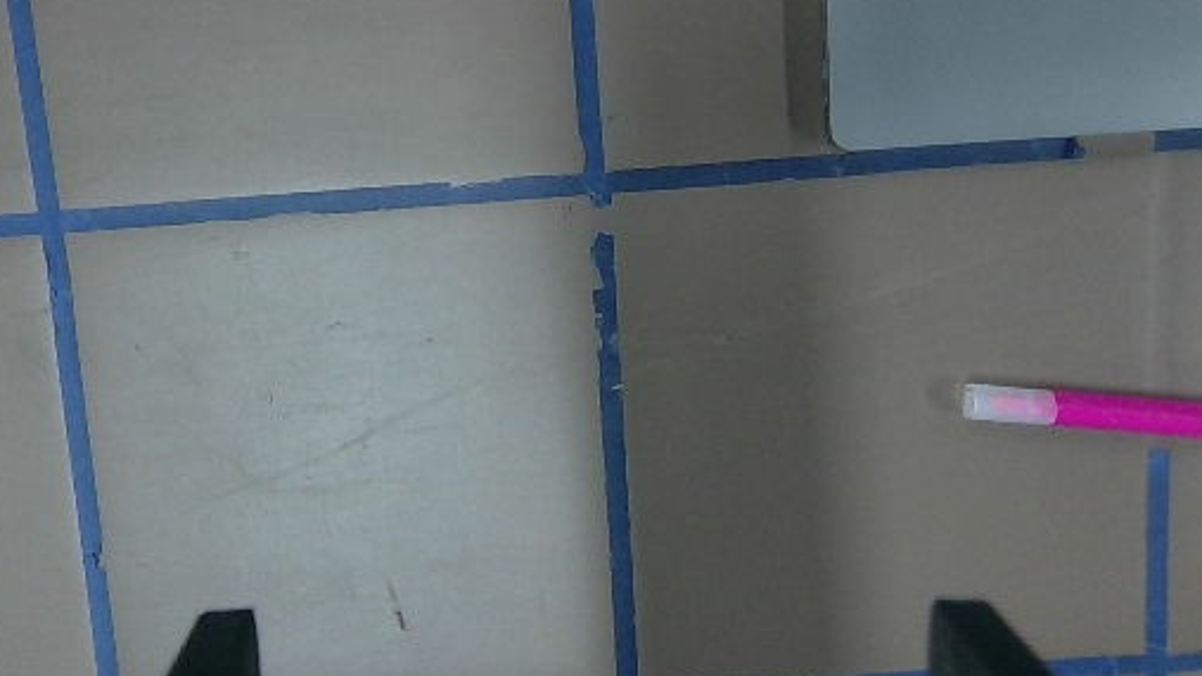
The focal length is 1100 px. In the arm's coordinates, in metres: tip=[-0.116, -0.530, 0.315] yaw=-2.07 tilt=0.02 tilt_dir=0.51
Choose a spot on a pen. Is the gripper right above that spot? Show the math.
Pen: at (1115, 413)
Where the gripper would land: (549, 290)
Error right in the image ≈ 0.244 m
Error up in the image ≈ -0.058 m
Image right, in the arm's axes = (cos(yaw), sin(yaw)) = (cos(-2.07), sin(-2.07)) = (-0.479, -0.878)
Image up, in the arm's axes = (-sin(yaw), cos(yaw)) = (0.878, -0.479)
Move = error right * image right + error up * image up = 0.244 * (-0.479, -0.878) + (-0.058) * (0.878, -0.479) = (-0.168, -0.186) m
Goal = tip + move = (-0.116, -0.530) + (-0.168, -0.186) = (-0.284, -0.716) m
Length of the move = sqrt((-0.168)^2 + (-0.186)^2) = 0.251 m
Lined up (within 0.02 m)? 0.251 >= 0.02, so no
